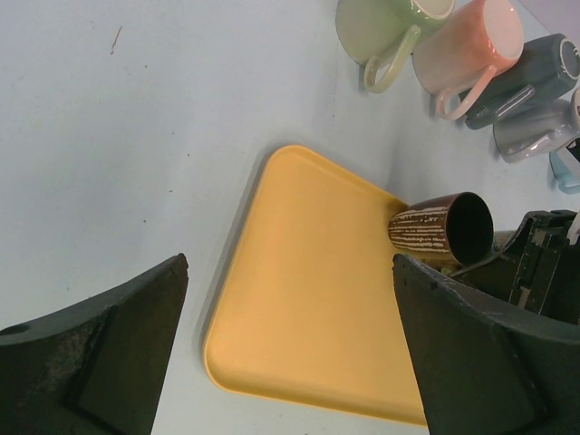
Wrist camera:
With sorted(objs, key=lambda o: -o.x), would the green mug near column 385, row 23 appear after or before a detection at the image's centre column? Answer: Before.
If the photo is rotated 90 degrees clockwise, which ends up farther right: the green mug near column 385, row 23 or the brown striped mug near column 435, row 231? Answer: The green mug.
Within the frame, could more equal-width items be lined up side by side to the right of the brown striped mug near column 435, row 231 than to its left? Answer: No.
